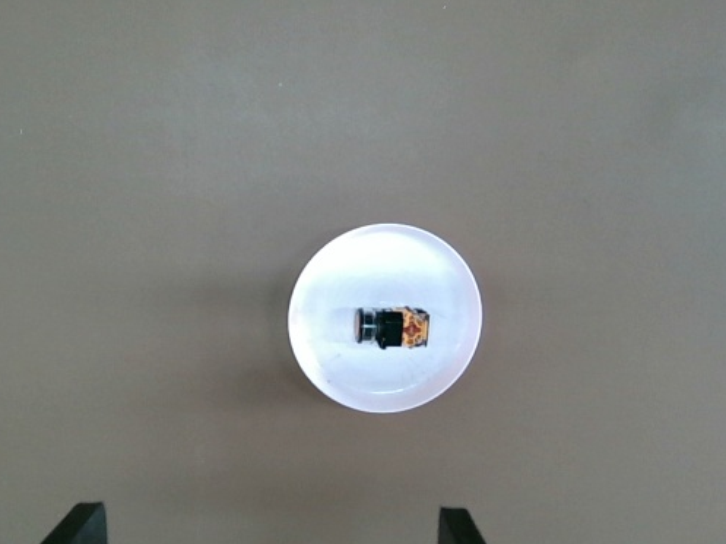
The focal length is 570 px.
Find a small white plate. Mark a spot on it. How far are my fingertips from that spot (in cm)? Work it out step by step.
Where the fingertips would meet: at (277, 521), depth ≈ 16.4 cm
Small white plate: at (387, 265), depth ≈ 54.7 cm
Ahead = object depth − fingertip depth = 54.7 − 16.4 = 38.3 cm
Right of the fingertips ≈ 8.1 cm
Down from the fingertips ≈ -10.8 cm
Distance = √(ahead² + right² + down²) = √(38.3² + 8.1² + (-10.8)²) = 40.6 cm
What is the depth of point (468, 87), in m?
0.515
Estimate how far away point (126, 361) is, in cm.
56.1
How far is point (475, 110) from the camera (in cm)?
52.0
